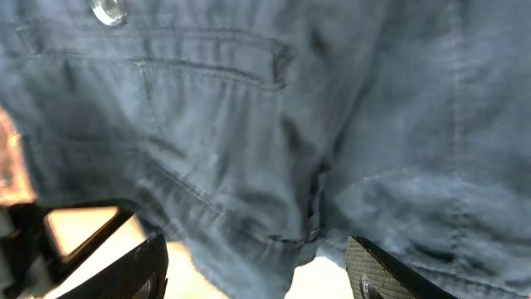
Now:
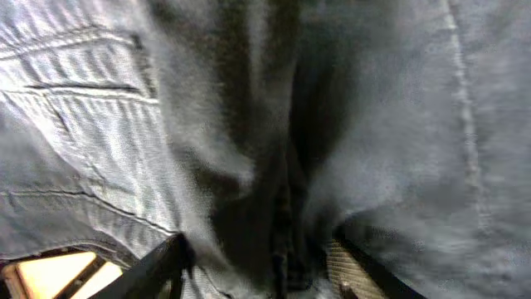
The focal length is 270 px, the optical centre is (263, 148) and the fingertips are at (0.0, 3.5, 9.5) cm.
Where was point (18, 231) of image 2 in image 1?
[64, 184]
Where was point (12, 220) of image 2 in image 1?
[61, 174]
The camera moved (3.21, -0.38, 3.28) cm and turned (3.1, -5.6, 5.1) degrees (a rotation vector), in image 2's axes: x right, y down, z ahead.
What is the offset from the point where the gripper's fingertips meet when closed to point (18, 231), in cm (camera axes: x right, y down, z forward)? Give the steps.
Same point in image 1: (64, 184)
Lens distortion: small
Without the rotation = (64, 184) rotated by (-3.1, 5.6, -5.1) degrees = (105, 212)
Disparity in x = 105 - 18 = 87 px
Pixels from centre = 105 - 263 = -158 px
Depth = (focal length * move right - pixels from centre * move ahead) / disparity = (270 * 3.21 - (-158) * 3.28) / 87 = (866.7 - (-518.24)) / 87 = 1384.94 / 87 = 15.9 cm
Right of the camera: about -14.6 cm
Down from the camera: about 4.9 cm
From the fingertips = (right, down, depth) - fingertips = (-14.6, 4.9, 15.9) - (0.0, 3.5, 9.5) = (-14.6, 1.4, 6.4) cm
Is that point where the fingertips would close? no
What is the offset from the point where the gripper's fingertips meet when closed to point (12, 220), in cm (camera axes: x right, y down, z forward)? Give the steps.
Same point in image 1: (61, 174)
Lens distortion: small
Without the rotation = (61, 174) rotated by (-3.1, 5.6, -5.1) degrees = (102, 202)
Disparity in x = 102 - 12 = 90 px
Pixels from centre = 102 - 263 = -161 px
Depth = (focal length * move right - pixels from centre * move ahead) / disparity = (270 * 3.21 - (-161) * 3.28) / 90 = (866.7 - (-528.08)) / 90 = 1394.78 / 90 = 15.5 cm
Right of the camera = (x - centre x) * depth / focal length = (12 - 263) * 15.5 / 270 = -14.4 cm
Down from the camera = (y - centre y) * depth / focal length = (220 - 148) * 15.5 / 270 = 4.1 cm
From the fingertips = (right, down, depth) - fingertips = (-14.4, 4.1, 15.5) - (0.0, 3.5, 9.5) = (-14.4, 0.6, 6.0) cm
Is that point where the fingertips would close? no
